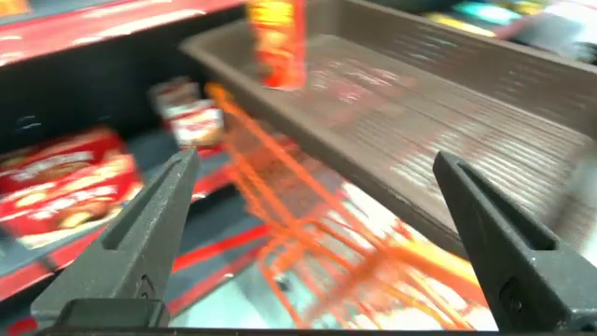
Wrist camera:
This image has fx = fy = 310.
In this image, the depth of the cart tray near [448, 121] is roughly 47 centimetres.
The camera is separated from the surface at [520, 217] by 9 centimetres.
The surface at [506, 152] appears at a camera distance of 42 centimetres.
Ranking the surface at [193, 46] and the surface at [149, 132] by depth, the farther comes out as the surface at [149, 132].
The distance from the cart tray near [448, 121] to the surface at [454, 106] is 4 centimetres.
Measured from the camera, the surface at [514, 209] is 9 centimetres away.
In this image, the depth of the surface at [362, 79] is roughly 54 centimetres.
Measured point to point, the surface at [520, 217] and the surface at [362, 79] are 49 centimetres apart.
